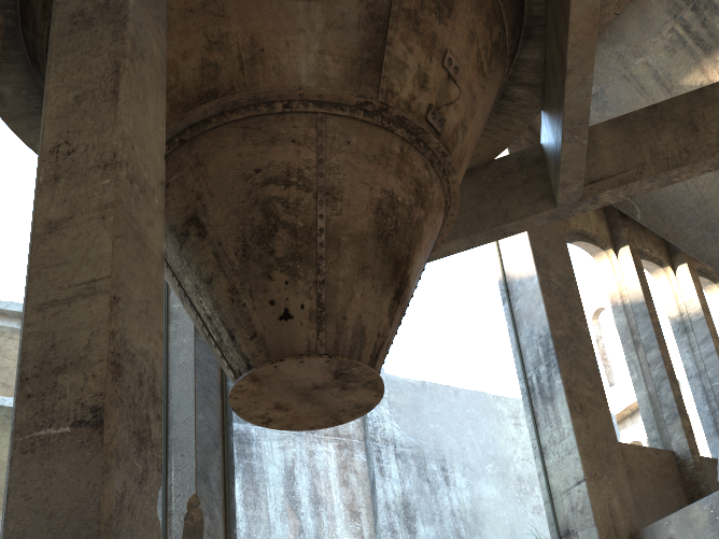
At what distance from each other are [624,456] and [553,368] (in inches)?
44.7

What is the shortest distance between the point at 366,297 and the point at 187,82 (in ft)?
4.78

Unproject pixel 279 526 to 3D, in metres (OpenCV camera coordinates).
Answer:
(-4.03, 12.90, 46.64)

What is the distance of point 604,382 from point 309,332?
59.4 metres

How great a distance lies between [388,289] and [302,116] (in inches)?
39.3

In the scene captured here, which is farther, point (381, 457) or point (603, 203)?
point (381, 457)

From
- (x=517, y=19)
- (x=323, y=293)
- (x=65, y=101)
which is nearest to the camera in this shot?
(x=65, y=101)

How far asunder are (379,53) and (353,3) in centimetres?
28

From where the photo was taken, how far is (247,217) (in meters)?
4.86

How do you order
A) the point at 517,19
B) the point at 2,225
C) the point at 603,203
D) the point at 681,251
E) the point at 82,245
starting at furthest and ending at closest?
the point at 2,225
the point at 681,251
the point at 603,203
the point at 517,19
the point at 82,245

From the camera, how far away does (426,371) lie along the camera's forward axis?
2727 centimetres

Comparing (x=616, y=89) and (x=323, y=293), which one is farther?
(x=616, y=89)

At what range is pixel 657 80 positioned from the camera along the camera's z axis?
10.5m

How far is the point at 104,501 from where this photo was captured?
243 centimetres

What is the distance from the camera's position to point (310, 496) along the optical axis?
49485mm

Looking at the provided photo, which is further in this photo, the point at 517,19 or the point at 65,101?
the point at 517,19

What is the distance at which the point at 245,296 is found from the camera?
4.83 m

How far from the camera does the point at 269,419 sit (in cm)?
516

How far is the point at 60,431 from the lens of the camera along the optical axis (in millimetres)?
2582

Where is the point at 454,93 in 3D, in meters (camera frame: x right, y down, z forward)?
(0.55, -1.01, 5.52)

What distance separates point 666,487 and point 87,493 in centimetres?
814

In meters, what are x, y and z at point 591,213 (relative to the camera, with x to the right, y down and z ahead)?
(2.81, -0.67, 11.50)

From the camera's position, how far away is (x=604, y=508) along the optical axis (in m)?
8.69
